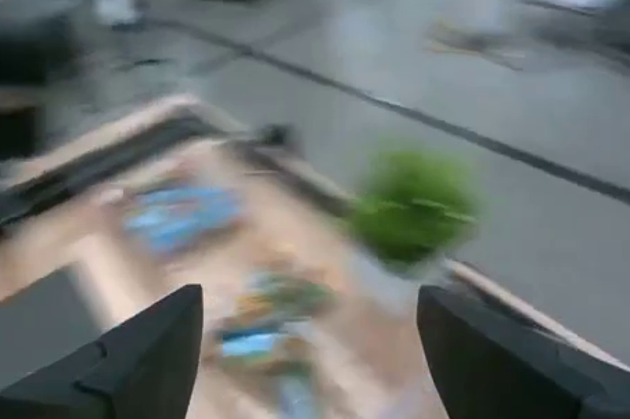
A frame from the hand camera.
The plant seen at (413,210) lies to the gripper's right.
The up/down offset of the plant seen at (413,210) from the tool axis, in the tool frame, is 53 millimetres down.
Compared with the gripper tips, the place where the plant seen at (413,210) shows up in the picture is higher.
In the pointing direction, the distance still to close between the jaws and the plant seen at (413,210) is 226 millimetres.
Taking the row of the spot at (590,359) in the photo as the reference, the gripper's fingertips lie above it.
